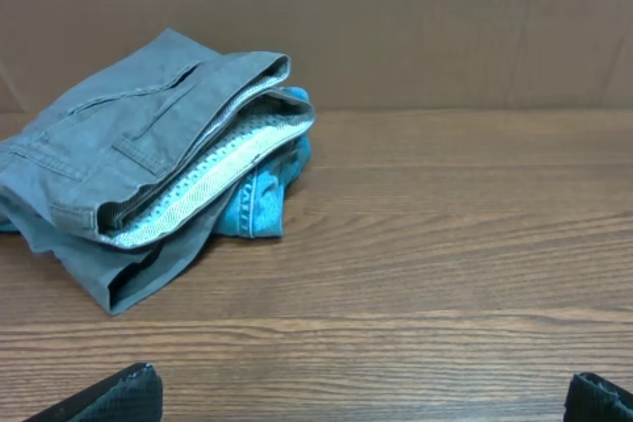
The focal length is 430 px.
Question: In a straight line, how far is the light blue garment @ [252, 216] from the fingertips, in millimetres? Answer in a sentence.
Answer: The gap from the gripper tips to the light blue garment @ [252, 216] is around 288 mm.

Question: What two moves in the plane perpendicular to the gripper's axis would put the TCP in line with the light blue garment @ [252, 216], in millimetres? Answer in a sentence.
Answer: The in-plane displacement from the gripper axis to the light blue garment @ [252, 216] amounts to 97 mm to the left and 70 mm down.

